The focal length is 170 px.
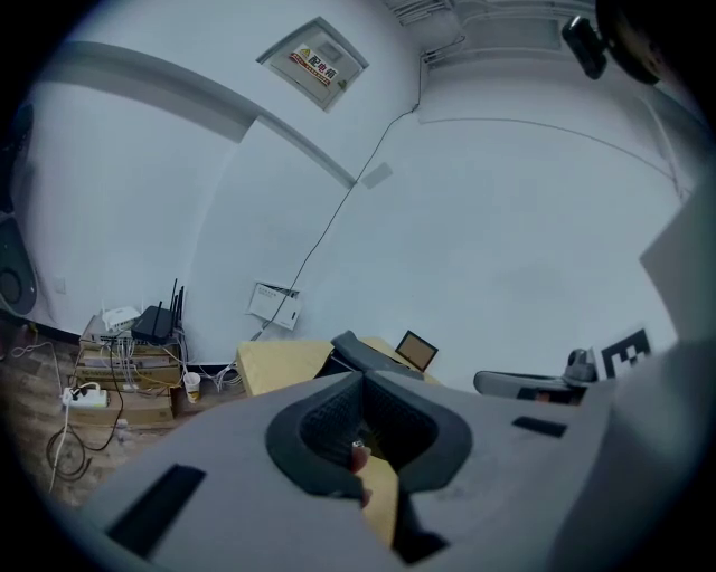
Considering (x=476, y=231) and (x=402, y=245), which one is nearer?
(x=476, y=231)

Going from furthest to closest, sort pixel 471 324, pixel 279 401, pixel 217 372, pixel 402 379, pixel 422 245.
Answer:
pixel 217 372 → pixel 422 245 → pixel 471 324 → pixel 402 379 → pixel 279 401

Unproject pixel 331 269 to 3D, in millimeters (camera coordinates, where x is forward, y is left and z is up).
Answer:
(1064, 178, 105)

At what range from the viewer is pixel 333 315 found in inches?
38.63

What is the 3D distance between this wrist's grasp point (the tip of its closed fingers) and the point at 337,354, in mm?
270

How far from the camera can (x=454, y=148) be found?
0.697 m

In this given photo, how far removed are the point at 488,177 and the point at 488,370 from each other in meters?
0.822

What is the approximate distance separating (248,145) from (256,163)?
93mm

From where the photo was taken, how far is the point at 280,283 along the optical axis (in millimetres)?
963

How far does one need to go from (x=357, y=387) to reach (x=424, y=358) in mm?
629

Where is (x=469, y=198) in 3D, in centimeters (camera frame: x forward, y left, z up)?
(63.1, -49.3, 39.7)

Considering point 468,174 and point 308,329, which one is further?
point 308,329

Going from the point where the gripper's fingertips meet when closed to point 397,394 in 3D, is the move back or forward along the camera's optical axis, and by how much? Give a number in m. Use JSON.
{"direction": "back", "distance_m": 0.035}

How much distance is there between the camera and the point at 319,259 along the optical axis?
3.515 feet

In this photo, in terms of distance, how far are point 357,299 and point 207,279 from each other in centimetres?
78.5

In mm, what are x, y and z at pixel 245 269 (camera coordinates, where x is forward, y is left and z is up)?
(794, 603, 87)

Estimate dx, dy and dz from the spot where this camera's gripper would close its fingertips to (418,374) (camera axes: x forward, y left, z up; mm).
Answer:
(283, -145, -176)

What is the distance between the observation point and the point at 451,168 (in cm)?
69.9

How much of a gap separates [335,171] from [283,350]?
978 millimetres

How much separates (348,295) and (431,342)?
498mm

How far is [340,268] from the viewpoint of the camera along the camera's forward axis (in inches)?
40.01

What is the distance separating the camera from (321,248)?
41.30 inches

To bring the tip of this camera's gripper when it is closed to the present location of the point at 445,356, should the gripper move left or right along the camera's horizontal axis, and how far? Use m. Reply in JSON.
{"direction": "right", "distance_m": 0.329}

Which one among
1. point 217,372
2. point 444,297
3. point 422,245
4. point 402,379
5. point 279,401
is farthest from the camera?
point 217,372

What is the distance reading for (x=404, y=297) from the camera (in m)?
0.744

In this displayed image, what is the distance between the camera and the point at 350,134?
77.4 centimetres
